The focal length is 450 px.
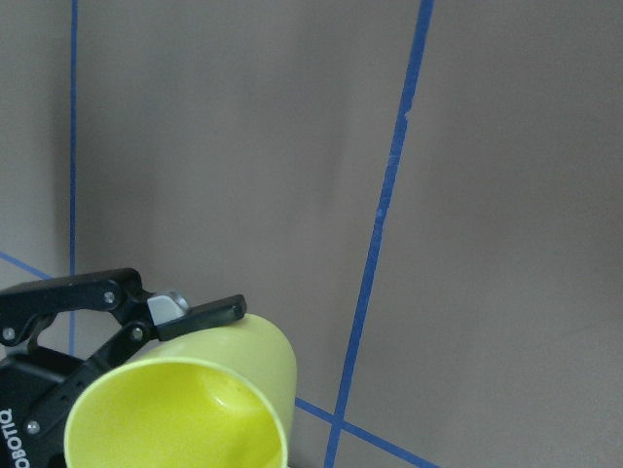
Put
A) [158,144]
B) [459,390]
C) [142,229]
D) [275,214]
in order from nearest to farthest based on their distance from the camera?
1. [459,390]
2. [275,214]
3. [158,144]
4. [142,229]

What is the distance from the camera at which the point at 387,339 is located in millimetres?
395

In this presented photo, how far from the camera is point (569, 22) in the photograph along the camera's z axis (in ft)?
0.95

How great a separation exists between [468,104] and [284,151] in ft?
0.53

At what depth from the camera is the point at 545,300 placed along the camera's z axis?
32.9 centimetres

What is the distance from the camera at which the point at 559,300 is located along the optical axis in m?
0.32

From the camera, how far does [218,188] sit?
17.82 inches

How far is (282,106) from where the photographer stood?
0.40 m

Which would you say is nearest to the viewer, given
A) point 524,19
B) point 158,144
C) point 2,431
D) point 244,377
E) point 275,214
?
point 244,377

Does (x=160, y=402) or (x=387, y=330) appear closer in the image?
(x=160, y=402)

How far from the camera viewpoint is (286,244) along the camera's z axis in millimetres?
427

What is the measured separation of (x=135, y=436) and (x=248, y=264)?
0.871 ft

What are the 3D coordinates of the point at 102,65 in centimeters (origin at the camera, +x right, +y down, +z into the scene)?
(-23.2, -18.5, 49.8)

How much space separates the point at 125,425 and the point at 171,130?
34.2cm

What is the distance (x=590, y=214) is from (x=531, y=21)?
135 millimetres

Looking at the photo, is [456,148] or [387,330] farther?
[387,330]

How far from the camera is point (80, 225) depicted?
0.57m

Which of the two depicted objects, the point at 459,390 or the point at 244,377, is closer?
the point at 244,377

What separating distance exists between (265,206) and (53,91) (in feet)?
1.08

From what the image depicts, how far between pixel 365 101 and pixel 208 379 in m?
0.24

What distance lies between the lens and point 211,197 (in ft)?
1.51

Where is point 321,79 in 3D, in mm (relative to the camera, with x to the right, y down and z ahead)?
(8, -129, 379)

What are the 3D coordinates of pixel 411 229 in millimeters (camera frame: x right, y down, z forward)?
(81, -2, 366)
